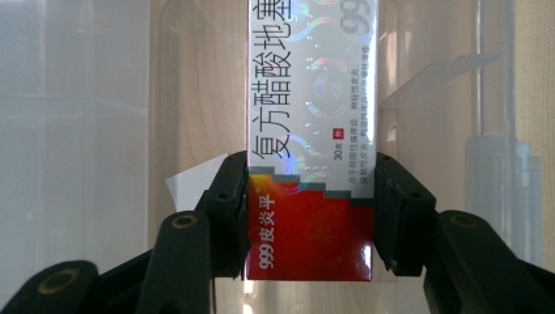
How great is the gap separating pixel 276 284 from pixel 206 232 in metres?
0.155

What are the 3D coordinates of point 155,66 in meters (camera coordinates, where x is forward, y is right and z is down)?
(0.213, -0.091, -0.068)

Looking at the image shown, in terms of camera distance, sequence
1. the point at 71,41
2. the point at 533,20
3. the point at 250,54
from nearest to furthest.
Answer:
the point at 250,54 < the point at 533,20 < the point at 71,41

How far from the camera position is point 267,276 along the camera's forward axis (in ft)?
0.287

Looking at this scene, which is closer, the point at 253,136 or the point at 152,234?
the point at 253,136

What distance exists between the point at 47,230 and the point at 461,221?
274mm

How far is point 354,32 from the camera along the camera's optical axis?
8.5 cm

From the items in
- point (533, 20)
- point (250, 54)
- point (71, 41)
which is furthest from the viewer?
point (71, 41)

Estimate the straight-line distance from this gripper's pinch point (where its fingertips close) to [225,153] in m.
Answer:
0.102

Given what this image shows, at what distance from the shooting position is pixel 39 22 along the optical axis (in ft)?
0.739

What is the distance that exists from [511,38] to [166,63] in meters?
0.239

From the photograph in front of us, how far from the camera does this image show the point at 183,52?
210mm

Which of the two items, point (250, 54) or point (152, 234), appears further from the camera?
point (152, 234)

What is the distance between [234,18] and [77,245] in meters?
0.210

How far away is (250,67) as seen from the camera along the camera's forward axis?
0.086 meters

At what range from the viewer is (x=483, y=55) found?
0.188 m

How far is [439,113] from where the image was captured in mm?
190

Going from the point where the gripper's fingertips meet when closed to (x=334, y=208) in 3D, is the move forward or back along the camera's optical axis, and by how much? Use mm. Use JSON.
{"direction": "back", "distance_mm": 26}

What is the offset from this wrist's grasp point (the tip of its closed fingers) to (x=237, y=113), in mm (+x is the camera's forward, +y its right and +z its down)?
(92, -39, -38)

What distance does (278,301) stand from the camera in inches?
7.85

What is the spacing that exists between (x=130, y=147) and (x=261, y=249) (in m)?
0.168

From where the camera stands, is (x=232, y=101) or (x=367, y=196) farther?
(x=232, y=101)

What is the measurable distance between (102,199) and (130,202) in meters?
0.023

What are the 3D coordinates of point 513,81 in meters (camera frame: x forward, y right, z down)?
(0.186, 0.157, -0.049)

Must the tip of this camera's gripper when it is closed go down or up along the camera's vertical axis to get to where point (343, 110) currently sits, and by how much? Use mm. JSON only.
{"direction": "up", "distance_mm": 21}

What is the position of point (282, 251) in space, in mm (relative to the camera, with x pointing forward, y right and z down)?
(87, 2, 29)

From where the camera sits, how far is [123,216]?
0.700ft
